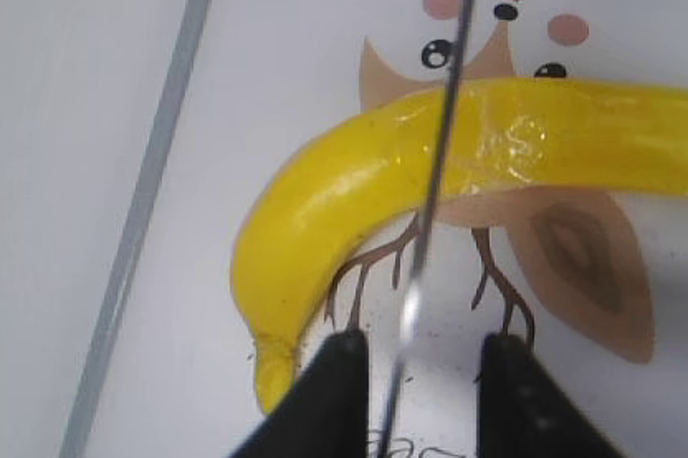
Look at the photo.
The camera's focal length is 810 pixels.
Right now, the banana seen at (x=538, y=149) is 5.3in from the gripper tips.
